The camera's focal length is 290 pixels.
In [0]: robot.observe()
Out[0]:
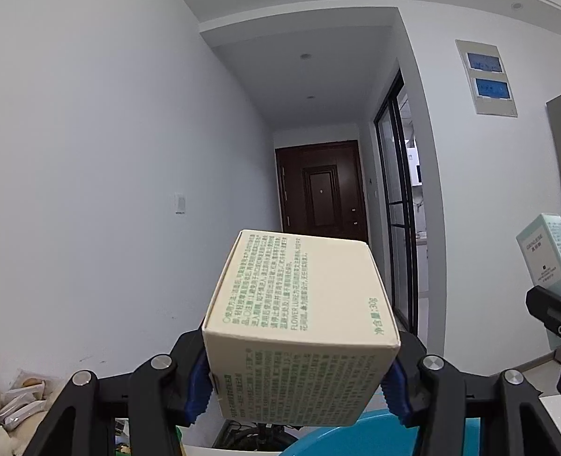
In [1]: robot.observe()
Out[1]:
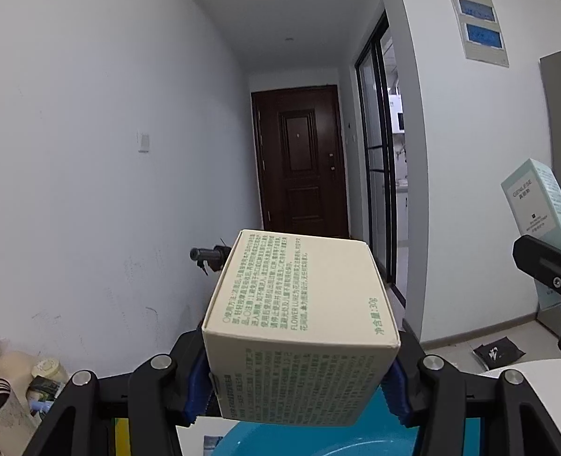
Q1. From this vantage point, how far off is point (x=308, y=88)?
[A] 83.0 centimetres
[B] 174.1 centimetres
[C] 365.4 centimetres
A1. [C] 365.4 centimetres

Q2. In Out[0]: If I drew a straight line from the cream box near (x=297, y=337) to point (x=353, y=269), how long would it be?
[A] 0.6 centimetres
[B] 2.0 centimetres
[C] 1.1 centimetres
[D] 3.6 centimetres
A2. [D] 3.6 centimetres

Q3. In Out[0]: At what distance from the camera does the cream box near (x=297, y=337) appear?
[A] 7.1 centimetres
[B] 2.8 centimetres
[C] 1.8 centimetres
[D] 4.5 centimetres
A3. [A] 7.1 centimetres

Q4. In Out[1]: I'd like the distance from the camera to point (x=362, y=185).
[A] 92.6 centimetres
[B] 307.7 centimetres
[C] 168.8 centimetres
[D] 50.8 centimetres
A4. [B] 307.7 centimetres

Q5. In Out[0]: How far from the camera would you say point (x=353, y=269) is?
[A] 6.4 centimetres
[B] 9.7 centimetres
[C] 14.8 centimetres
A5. [B] 9.7 centimetres

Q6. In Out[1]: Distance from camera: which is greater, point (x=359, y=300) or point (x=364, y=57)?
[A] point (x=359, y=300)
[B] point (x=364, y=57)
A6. [B] point (x=364, y=57)

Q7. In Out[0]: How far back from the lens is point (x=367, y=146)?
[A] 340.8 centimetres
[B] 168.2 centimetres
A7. [A] 340.8 centimetres

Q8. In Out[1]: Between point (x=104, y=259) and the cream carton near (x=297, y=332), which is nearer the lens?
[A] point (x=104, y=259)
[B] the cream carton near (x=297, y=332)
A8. [B] the cream carton near (x=297, y=332)

